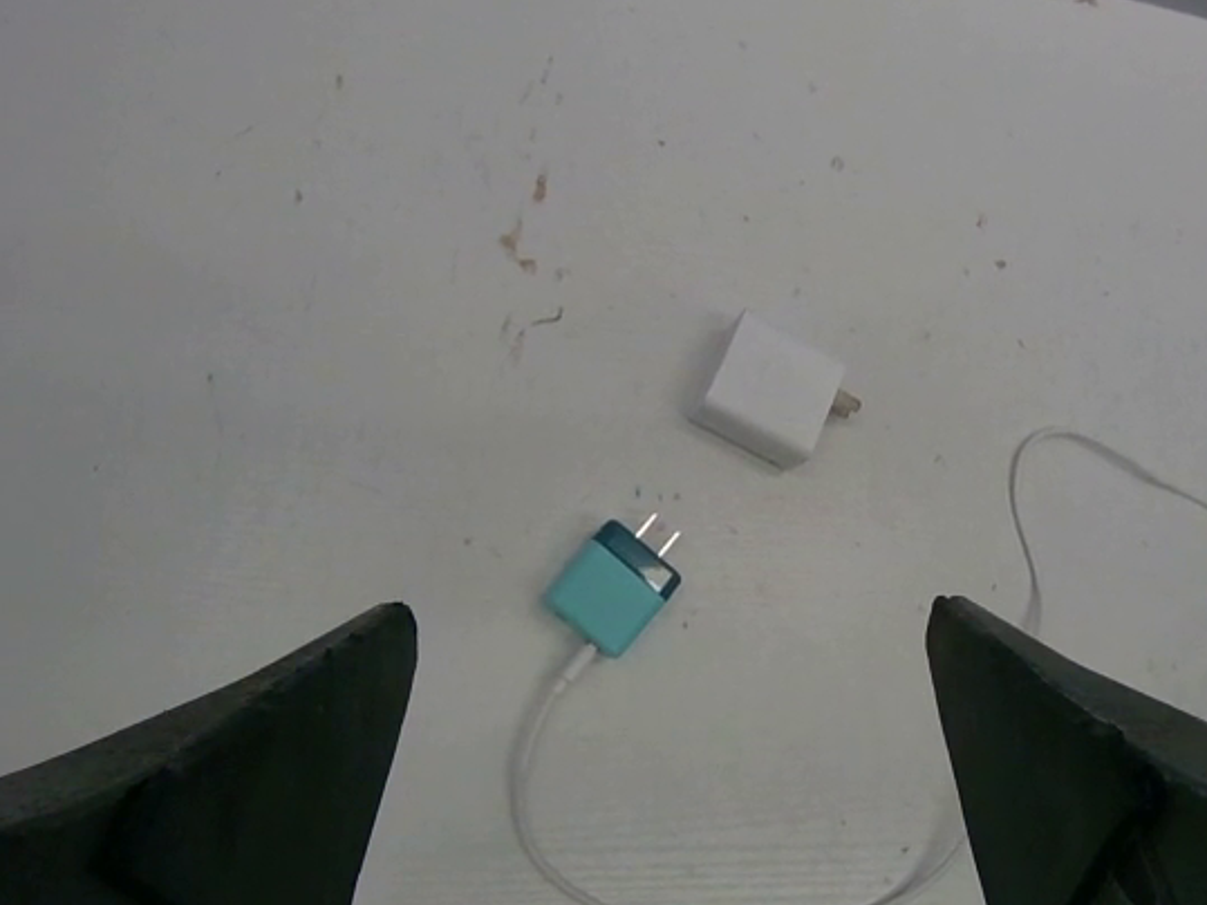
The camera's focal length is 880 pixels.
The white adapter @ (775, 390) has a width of 6 centimetres.
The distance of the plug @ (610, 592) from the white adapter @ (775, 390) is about 12 centimetres.
